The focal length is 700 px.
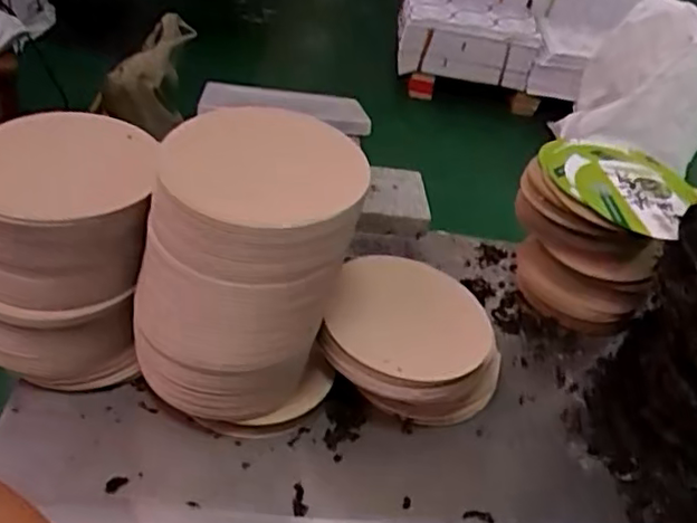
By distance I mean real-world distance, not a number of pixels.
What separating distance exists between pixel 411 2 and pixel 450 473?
6.564 feet

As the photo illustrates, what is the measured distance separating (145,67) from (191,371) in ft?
4.32

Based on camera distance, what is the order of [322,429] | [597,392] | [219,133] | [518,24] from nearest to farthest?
[219,133] → [322,429] → [597,392] → [518,24]

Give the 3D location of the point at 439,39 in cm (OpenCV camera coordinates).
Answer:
(30.4, -74.3, 236.3)

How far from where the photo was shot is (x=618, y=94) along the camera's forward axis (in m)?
2.38

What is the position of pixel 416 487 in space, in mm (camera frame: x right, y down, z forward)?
(58, 196, 610)

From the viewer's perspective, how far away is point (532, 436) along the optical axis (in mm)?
672

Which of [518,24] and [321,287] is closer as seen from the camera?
[321,287]

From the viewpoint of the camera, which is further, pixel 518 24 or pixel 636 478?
pixel 518 24

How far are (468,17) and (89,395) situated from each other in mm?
2025

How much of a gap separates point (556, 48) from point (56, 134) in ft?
6.72

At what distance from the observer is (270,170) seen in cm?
55.8

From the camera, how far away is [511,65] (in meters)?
2.38

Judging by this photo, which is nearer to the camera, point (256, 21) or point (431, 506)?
point (431, 506)

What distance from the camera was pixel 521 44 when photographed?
2.32 meters

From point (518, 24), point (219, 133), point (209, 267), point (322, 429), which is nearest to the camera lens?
point (209, 267)

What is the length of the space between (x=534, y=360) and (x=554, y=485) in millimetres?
152

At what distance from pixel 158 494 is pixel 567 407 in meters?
0.40

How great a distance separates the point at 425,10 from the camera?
2340mm

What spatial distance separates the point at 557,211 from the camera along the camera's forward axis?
2.440ft

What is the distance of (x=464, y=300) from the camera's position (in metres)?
0.65

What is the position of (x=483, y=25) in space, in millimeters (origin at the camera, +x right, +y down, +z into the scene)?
(445, -782, 2340)

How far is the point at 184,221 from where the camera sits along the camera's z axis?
1.592 feet
